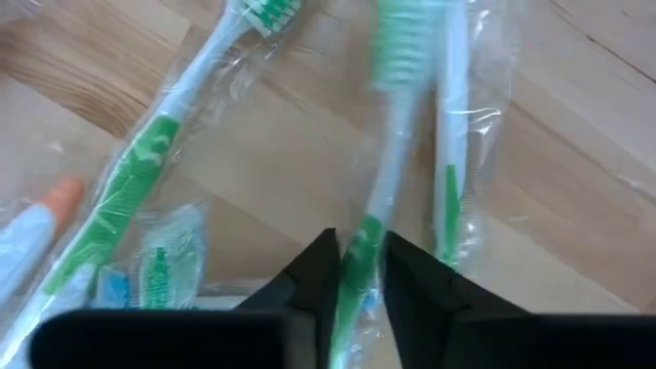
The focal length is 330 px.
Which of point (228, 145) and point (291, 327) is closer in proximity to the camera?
point (291, 327)

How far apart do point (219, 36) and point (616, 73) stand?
131 millimetres

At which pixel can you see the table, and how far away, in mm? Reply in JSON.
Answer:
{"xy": [574, 185], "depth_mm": 118}

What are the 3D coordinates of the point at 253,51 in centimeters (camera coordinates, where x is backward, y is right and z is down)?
(-10.3, -2.3, -4.2)

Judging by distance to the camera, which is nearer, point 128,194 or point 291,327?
point 291,327

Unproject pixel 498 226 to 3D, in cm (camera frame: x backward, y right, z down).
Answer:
(-12.0, 6.2, 1.4)

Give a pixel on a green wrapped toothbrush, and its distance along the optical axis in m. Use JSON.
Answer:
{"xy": [384, 154], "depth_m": 0.112}

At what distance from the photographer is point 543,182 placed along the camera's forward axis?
0.118 m

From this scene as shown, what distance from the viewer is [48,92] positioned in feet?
0.337

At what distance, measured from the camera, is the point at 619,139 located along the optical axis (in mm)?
115

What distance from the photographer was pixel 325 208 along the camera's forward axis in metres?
0.115

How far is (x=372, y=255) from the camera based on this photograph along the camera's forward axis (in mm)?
105

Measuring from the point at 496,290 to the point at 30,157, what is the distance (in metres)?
0.168

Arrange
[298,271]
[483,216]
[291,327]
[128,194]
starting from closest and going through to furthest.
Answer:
[291,327] < [298,271] < [128,194] < [483,216]

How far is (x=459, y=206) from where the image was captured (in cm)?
11.4

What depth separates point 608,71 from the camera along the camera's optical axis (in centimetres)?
11.1

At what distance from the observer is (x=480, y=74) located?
10.8cm

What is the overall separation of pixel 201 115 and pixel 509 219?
0.369 feet

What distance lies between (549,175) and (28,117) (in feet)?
0.572
